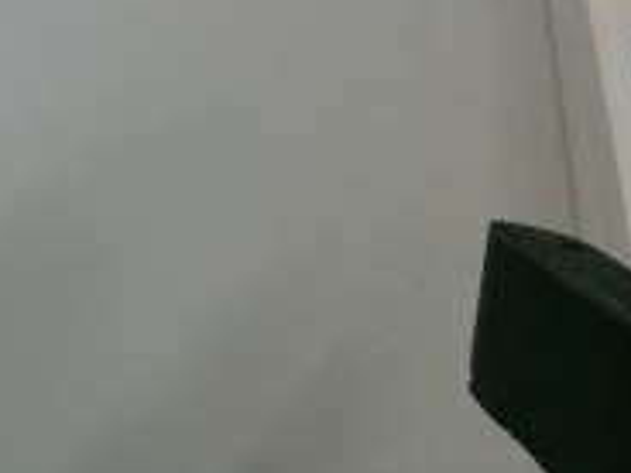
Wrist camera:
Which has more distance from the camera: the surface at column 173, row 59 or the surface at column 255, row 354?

surface at column 173, row 59

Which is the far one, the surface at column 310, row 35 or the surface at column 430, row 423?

surface at column 310, row 35

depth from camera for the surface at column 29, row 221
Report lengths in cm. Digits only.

21.0

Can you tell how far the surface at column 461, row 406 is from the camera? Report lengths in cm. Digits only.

19.2

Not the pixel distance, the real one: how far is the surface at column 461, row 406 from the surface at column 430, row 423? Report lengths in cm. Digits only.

0.9

